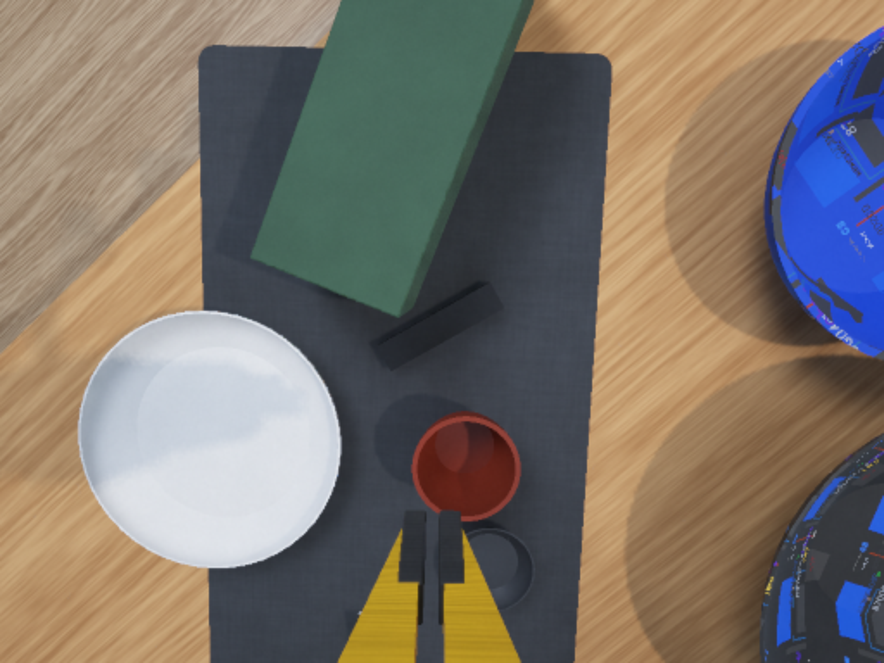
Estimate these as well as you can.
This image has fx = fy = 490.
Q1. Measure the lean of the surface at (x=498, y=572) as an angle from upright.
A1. About 90°.

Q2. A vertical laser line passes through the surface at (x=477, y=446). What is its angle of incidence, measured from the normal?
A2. About 0°.

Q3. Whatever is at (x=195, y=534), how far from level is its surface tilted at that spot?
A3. About 28°.

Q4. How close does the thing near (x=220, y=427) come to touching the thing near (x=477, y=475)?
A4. About 4.9 cm.

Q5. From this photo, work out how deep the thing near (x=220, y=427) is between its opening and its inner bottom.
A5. About 1.9 cm.

